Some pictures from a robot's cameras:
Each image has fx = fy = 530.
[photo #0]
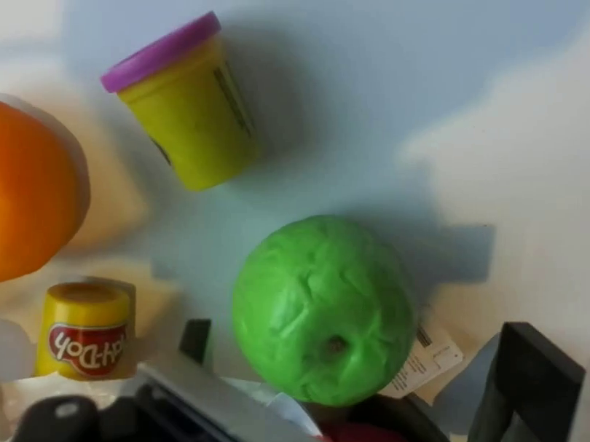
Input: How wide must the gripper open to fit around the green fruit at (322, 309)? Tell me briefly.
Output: Best guess: 0.076 metres.
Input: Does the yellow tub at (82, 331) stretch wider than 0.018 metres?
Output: yes
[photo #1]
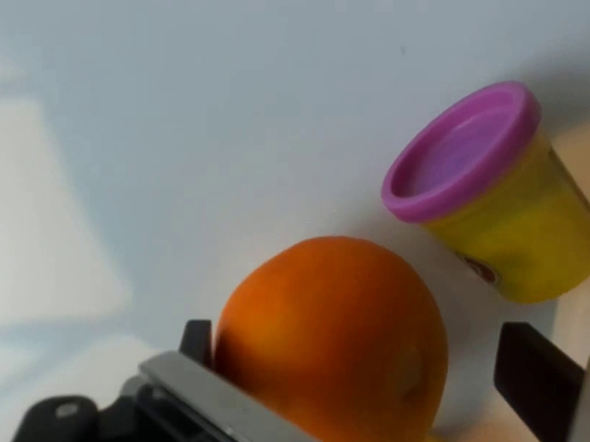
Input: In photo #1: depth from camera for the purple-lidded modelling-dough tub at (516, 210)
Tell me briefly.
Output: About 0.147 metres.
